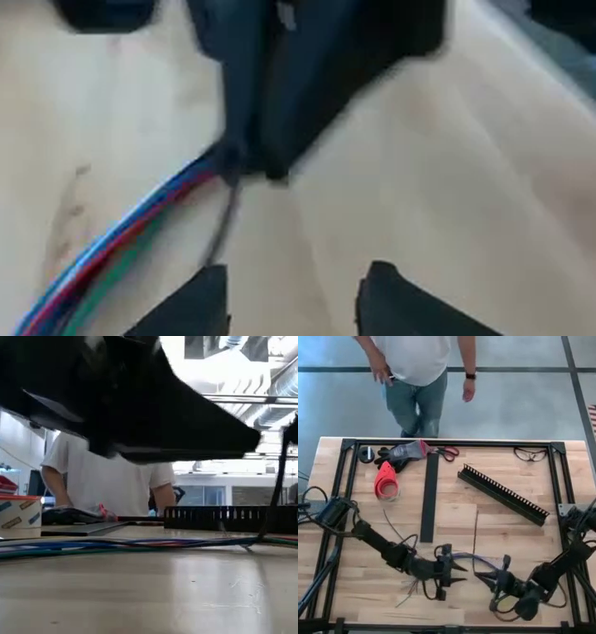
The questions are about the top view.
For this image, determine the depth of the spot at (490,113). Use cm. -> About 28.7 cm.
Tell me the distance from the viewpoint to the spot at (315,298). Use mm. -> About 200 mm.
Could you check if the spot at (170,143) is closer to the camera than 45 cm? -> Yes.
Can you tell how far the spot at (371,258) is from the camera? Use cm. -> About 21.4 cm.
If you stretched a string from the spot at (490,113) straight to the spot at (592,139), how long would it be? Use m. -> About 0.042 m.
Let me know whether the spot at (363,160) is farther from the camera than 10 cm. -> Yes.
